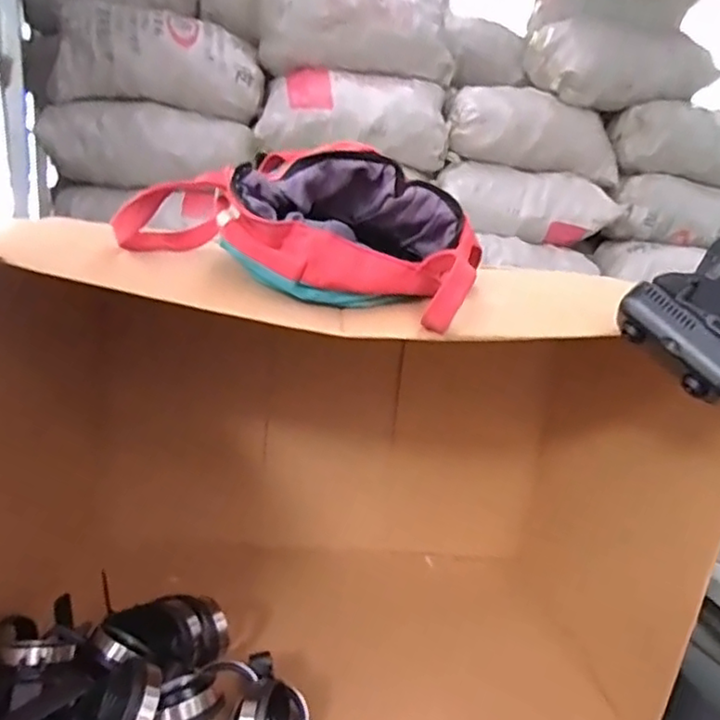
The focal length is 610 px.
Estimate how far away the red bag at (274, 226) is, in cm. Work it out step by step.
Edge pixels: (141, 191), (473, 287)
Actual size ~ 31.2 cm
Size in the image = sqrt((473 - 141)**2 + (287 - 191)**2) = 346 px
Depth = focal length * actual size / size in the image = 610 * 31.2 / 346 = 55.0 cm
